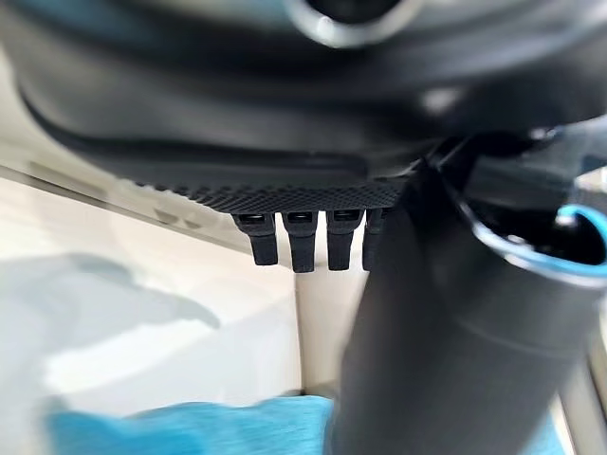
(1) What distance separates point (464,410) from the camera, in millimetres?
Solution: Around 66 mm.
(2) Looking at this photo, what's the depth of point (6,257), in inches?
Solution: Close to 7.2 in.
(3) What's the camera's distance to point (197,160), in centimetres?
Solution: Close to 6.4 cm.
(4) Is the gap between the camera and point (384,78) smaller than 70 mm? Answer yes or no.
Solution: Yes
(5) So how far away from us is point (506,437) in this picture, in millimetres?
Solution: The depth is 66 mm.
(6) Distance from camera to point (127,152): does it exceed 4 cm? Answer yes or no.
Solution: Yes
